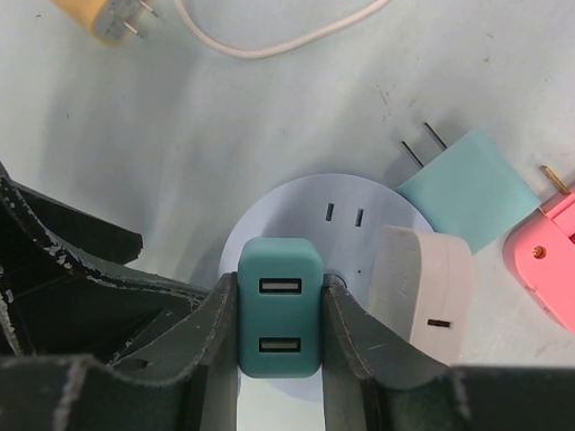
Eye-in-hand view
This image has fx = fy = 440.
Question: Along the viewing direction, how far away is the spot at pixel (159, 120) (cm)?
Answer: Maybe 22.7 centimetres.

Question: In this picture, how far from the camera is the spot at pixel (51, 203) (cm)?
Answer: The camera is 18.4 centimetres from the spot at pixel (51, 203).

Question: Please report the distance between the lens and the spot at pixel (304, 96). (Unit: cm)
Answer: 21.5 centimetres or so.

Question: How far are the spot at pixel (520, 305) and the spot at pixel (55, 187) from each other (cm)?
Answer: 24.5 centimetres

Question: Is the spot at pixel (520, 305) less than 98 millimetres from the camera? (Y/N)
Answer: N

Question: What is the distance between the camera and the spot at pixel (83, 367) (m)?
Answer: Around 0.036 metres.

